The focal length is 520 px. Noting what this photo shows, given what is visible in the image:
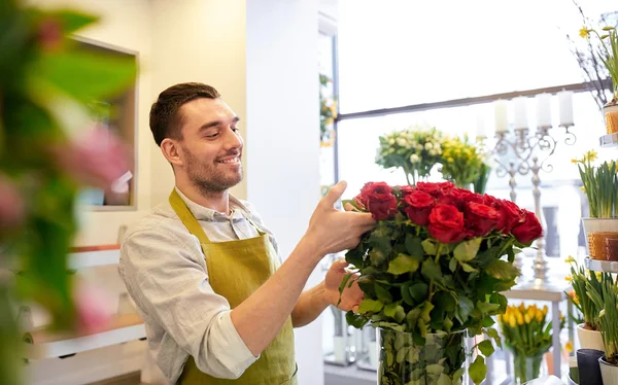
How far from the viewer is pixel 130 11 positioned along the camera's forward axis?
285 centimetres

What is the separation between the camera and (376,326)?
1.01 m

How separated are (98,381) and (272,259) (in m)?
1.44

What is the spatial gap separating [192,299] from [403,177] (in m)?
2.96

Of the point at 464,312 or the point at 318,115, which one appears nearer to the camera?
the point at 464,312

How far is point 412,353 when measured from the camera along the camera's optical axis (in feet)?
3.18

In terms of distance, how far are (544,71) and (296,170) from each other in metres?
2.09

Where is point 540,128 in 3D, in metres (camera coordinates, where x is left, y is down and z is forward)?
(-1.43, -0.40, 3.20)

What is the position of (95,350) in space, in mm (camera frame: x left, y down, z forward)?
(1049, 776, 2537)

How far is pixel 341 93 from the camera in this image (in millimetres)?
4754

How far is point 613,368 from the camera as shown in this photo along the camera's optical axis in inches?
49.1

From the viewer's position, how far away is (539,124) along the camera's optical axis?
3.19 metres

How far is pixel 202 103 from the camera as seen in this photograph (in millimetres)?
1651

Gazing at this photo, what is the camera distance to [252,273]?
1595 mm

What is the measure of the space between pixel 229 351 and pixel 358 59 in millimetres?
3774

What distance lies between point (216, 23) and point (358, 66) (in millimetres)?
2181

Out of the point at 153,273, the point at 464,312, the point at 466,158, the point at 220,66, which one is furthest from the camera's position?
the point at 466,158

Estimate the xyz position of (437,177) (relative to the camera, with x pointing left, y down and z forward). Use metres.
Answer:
(-0.92, -0.11, 3.73)

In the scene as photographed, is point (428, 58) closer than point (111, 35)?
No

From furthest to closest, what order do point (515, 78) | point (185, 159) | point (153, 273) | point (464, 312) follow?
point (515, 78), point (185, 159), point (153, 273), point (464, 312)

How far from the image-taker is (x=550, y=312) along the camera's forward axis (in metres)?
3.54

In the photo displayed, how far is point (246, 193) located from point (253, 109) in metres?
0.43

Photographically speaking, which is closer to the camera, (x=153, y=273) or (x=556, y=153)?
(x=153, y=273)
